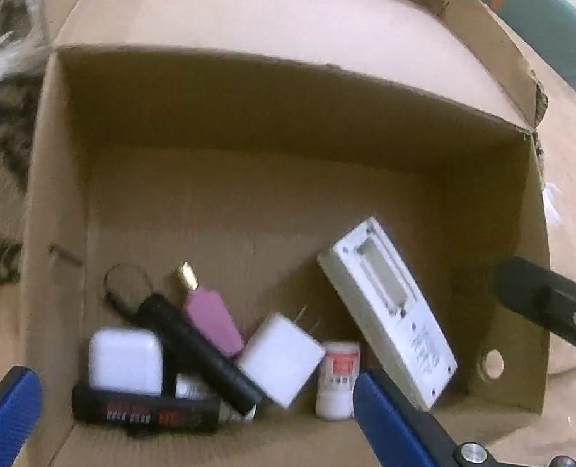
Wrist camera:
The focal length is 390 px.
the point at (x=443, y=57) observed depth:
22.9 cm
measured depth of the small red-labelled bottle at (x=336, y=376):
22.5 cm
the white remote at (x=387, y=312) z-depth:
22.1 cm
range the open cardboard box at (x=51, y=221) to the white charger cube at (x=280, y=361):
14.4 cm
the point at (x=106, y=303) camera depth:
20.9 cm
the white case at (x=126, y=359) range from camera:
19.0 cm
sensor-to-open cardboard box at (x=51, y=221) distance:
14.0 cm
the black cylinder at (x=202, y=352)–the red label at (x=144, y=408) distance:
4.4 cm
